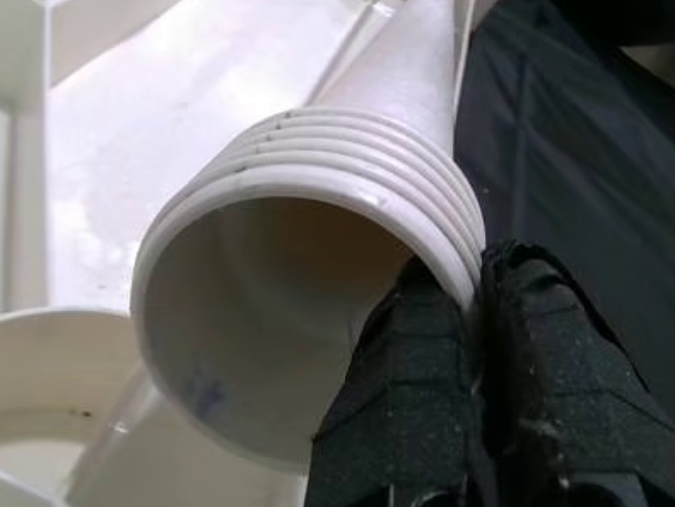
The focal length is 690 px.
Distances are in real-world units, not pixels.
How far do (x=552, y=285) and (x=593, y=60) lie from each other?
55.1 cm

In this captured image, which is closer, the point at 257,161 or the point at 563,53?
the point at 257,161

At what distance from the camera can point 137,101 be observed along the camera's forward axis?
220mm

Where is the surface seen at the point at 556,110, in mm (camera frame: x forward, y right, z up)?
(442, 144, 94)

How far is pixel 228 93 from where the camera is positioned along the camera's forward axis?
0.248 metres

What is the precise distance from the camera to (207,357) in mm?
111

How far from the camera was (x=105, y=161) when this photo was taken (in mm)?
199

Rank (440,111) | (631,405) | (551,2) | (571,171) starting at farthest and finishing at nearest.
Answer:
(551,2) → (571,171) → (440,111) → (631,405)

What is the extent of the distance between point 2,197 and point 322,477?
0.141 m

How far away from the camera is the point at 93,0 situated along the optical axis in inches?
8.27

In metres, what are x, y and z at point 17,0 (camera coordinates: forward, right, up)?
(0.189, -0.084, 0.067)

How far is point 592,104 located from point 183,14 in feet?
1.082

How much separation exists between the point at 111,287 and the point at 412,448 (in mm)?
124

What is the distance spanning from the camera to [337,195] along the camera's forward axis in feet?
0.271

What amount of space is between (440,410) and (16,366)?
100 millimetres

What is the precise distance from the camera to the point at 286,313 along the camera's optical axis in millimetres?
126

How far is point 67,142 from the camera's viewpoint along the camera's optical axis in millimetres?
195

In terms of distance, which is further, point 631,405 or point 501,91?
point 501,91

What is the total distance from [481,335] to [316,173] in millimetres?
28

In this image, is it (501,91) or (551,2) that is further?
(551,2)

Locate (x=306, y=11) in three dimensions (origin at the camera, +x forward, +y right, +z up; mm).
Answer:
(323, -14, 114)

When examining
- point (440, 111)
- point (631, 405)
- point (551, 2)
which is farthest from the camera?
point (551, 2)

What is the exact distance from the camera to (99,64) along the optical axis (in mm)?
222
